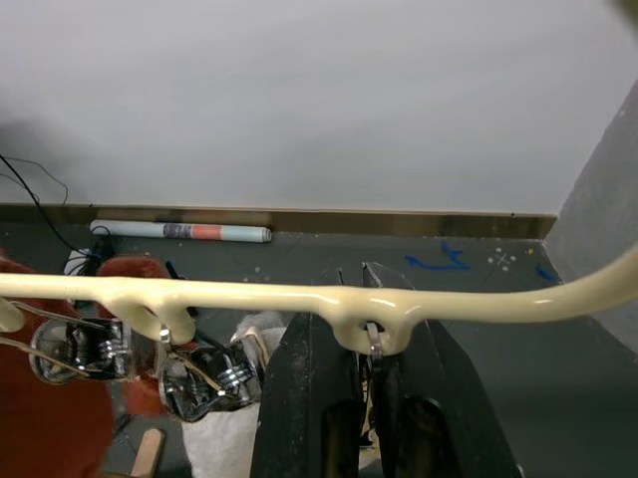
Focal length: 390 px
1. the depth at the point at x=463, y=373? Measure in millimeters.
64 mm
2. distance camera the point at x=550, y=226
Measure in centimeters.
99.0 cm
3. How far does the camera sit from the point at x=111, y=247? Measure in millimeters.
1194 mm
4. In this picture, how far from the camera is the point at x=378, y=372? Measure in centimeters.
6.8 cm
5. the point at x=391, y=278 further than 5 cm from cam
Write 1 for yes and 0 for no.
1
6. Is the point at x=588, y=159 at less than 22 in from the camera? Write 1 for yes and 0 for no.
0
